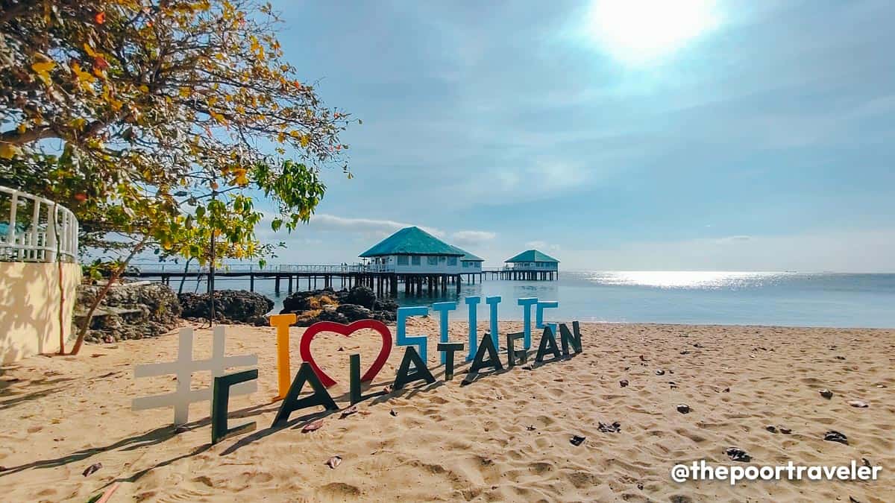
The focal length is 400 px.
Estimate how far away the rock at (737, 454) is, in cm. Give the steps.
Edge pixels: (726, 453), (751, 456)
Actual span ≈ 21.9 cm
Span in pixels = sqrt((751 - 726)^2 + (456 - 453)^2) = 25 px
Distance = focal length * actual span / span in pixels = 400 * 21.9 / 25 = 350.4 cm
